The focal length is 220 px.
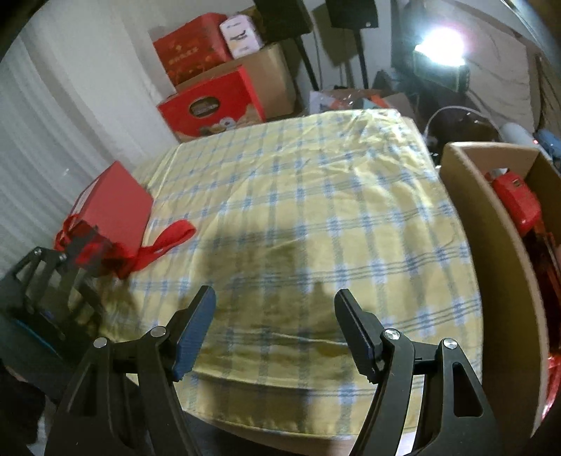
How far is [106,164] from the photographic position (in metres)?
0.451

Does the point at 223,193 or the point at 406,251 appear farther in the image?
the point at 223,193

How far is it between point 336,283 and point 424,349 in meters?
0.089

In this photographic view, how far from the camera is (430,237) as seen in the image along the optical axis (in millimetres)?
140

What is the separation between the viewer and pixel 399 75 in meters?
0.579

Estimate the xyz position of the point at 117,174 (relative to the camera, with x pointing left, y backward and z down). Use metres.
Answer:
(0.223, -0.240, -0.083)

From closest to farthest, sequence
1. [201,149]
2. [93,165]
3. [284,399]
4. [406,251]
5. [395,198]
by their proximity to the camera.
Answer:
[284,399] < [406,251] < [395,198] < [201,149] < [93,165]

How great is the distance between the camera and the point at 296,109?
2.334 feet

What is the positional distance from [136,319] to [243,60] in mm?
724

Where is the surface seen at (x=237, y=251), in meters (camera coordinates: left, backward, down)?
(0.033, -0.194, 0.017)

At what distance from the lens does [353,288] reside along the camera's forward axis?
0.469 ft

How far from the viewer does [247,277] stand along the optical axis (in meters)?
0.175

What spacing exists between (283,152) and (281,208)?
9.4cm

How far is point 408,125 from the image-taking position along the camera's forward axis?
22.7cm

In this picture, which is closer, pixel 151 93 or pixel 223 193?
pixel 223 193

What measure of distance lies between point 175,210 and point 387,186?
252mm

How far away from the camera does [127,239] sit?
240 mm
